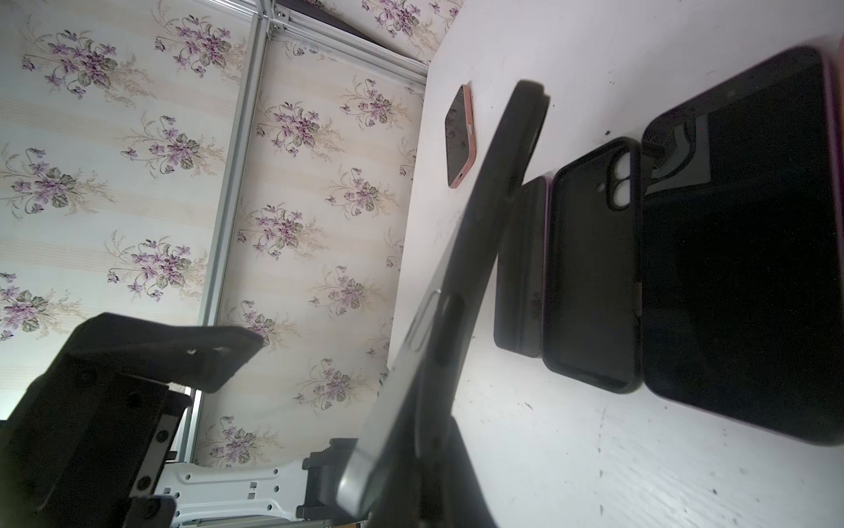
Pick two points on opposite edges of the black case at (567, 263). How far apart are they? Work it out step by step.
True span ≈ 15.1 cm
Opposite edges: (566, 375), (569, 164)
Apparent span = sqrt((569 - 566)^2 + (375 - 164)^2) = 211 px
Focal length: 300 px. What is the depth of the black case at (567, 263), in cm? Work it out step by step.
Depth = focal length * true span / apparent span = 300 * 15.1 / 211 = 21.5 cm
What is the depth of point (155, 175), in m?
0.610
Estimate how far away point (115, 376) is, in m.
0.141
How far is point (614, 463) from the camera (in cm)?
17.8
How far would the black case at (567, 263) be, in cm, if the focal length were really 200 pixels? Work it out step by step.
Depth = focal length * true span / apparent span = 200 * 15.1 / 211 = 14.3 cm
